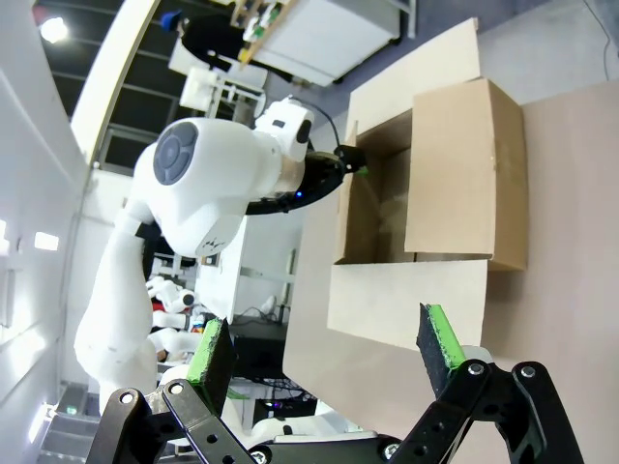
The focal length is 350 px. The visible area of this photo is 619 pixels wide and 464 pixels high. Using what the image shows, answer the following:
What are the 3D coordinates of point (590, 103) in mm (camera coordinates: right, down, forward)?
(387, -188, 335)

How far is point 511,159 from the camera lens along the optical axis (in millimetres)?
409

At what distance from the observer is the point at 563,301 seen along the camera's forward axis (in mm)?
352

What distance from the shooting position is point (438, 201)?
0.443 m

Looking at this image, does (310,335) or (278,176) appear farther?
(310,335)

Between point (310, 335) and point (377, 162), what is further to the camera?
point (310, 335)

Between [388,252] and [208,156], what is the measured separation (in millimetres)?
452

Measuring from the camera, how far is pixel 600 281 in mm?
307

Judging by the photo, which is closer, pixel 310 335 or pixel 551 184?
pixel 551 184

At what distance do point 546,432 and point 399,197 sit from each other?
0.645 m

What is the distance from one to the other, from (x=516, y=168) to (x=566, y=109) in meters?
0.124

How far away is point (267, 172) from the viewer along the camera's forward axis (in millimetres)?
385

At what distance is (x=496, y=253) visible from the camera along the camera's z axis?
37.6 cm

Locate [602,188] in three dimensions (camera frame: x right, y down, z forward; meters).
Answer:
(0.368, -0.068, 0.320)

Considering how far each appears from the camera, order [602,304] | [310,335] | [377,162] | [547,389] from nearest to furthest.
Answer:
[547,389] → [602,304] → [377,162] → [310,335]

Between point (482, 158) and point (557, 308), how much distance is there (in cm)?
21.6

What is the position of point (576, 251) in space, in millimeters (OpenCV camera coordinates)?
(340, 11, 347)

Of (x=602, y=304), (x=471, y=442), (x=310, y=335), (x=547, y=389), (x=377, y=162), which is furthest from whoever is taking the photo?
(x=310, y=335)

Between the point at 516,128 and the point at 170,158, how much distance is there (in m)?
0.463

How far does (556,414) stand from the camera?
0.228ft

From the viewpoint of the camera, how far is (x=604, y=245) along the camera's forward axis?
0.309 meters

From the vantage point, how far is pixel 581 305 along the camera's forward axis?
1.067ft

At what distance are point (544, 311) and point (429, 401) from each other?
0.821 ft
